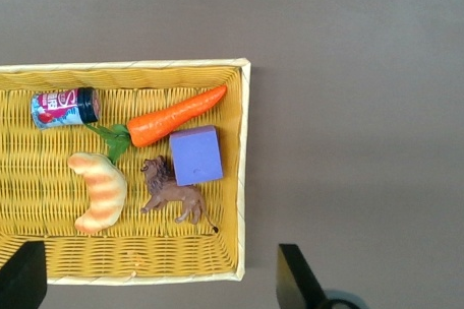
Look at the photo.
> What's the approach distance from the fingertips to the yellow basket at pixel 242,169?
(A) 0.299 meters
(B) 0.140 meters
A
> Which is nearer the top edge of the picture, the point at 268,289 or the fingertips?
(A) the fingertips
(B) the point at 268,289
A
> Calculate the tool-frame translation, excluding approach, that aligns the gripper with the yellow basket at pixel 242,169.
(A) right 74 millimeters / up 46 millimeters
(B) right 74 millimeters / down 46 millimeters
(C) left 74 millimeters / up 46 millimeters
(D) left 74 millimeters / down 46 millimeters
B
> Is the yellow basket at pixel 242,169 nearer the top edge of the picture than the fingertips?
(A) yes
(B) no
A
